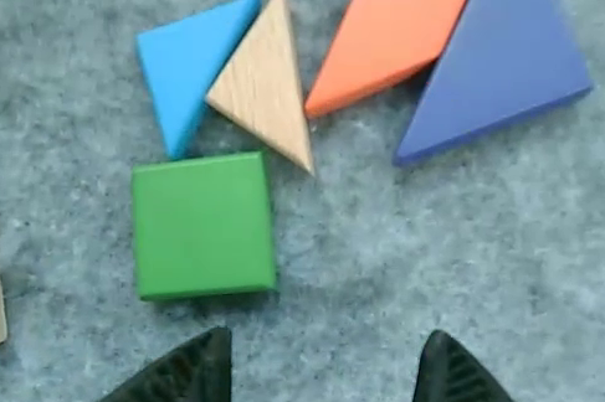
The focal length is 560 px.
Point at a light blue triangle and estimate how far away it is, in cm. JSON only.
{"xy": [184, 65], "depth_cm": 14.3}
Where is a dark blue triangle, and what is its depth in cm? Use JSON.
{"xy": [501, 58], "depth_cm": 12.8}
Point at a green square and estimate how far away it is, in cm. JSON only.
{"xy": [204, 223], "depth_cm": 14.0}
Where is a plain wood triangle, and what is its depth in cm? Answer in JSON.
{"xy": [265, 82], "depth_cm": 13.8}
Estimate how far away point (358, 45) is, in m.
0.135
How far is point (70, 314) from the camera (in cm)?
15.5
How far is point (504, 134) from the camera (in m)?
0.136
